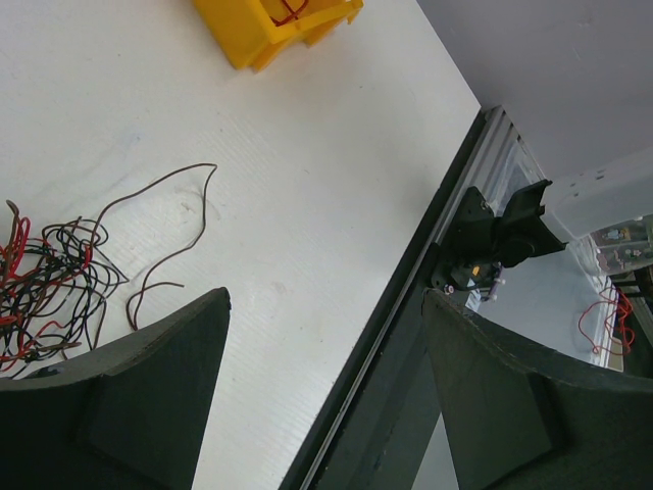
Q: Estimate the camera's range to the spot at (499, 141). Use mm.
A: Its depth is about 708 millimetres.
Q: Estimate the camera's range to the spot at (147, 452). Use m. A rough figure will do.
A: It's roughly 0.08 metres from the lens.
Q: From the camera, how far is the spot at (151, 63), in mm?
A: It's about 348 millimetres away.
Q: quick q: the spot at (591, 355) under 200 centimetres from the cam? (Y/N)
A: Y.
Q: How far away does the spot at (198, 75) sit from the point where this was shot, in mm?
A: That's 374 millimetres.
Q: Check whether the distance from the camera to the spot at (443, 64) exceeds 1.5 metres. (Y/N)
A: N.
